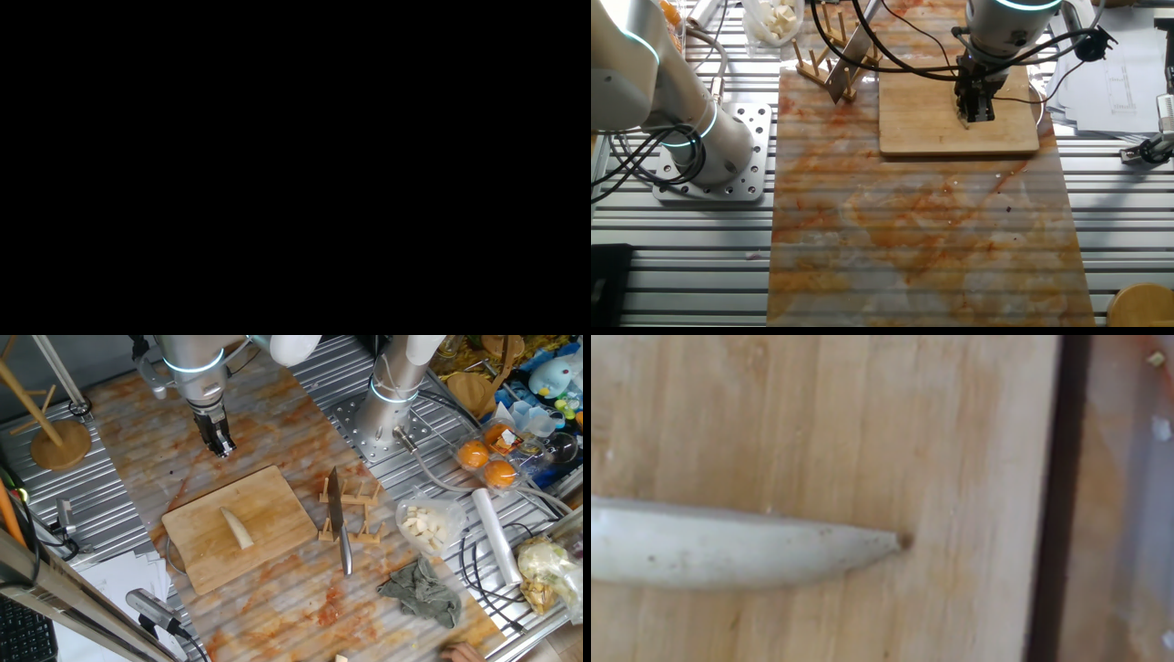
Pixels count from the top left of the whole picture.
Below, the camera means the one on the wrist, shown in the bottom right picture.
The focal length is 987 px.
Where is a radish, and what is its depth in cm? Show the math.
Pixel: (721, 544)
Endpoints: (721, 587), (729, 511)
Size in the image = sqrt((729 - 721)**2 + (587 - 511)**2) = 76 px
Physical size ~ 3.0 cm
Distance from the camera = focal length * physical size / size in the image = 987 * 3.0 / 76 = 39.0 cm
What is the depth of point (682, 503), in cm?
40.9
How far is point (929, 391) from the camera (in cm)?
40.8
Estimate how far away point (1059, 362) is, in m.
0.412
